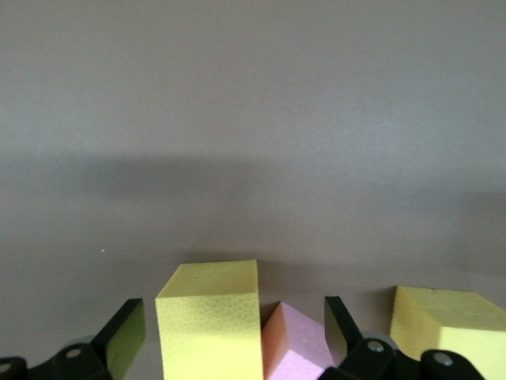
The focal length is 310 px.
(1) Horizontally in the camera view, the space between the pink block near (294, 344) and the yellow block near (208, 308) lies on which side of the yellow block near (208, 308), right or left?
Solution: right
(2) A curtain drawn across the picture starting from the left side would cover which first, the pink block near (294, 344) or the yellow block near (208, 308)?
Solution: the yellow block
